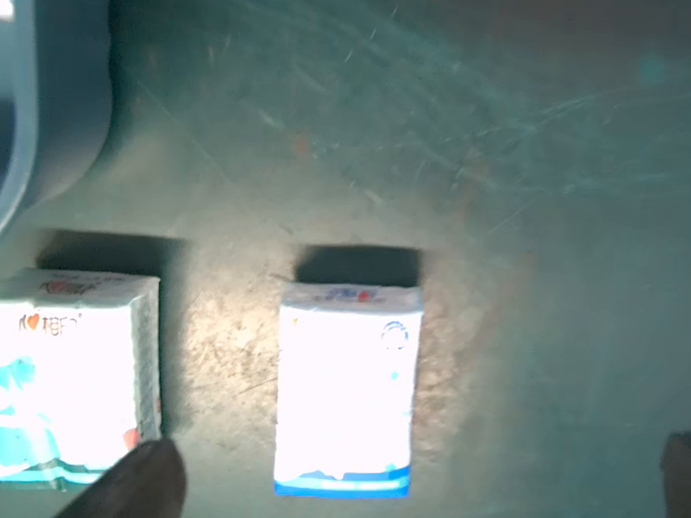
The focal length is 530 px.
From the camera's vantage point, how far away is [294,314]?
20.2cm

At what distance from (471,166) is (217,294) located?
0.374 ft

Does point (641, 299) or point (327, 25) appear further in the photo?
point (641, 299)

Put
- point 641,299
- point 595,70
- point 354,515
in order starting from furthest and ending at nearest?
1. point 354,515
2. point 641,299
3. point 595,70

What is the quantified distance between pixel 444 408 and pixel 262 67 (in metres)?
0.152

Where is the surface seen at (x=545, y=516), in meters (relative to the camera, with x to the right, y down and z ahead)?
(0.092, 0.107, 0.246)

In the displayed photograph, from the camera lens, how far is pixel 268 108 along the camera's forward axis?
8.00 inches

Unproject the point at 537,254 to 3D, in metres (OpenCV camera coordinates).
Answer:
(0.080, -0.003, 0.211)

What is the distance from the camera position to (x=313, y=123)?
203 millimetres

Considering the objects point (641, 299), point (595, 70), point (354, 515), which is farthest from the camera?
point (354, 515)

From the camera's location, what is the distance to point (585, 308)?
21.6 centimetres

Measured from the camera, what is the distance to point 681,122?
19.1 cm

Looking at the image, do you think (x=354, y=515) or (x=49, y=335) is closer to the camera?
(x=49, y=335)

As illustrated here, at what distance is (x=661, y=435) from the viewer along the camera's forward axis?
0.230 metres

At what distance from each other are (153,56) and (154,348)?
107 mm

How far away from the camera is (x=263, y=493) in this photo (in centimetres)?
25.2

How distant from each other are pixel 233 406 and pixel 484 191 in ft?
0.443

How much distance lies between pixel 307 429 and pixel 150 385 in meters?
0.065

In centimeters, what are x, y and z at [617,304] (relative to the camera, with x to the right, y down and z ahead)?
(11.6, 1.7, 21.4)

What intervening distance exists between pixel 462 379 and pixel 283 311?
83 mm

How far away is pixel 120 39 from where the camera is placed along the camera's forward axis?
20.0 cm

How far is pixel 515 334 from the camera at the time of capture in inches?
8.75

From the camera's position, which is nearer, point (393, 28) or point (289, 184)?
point (393, 28)
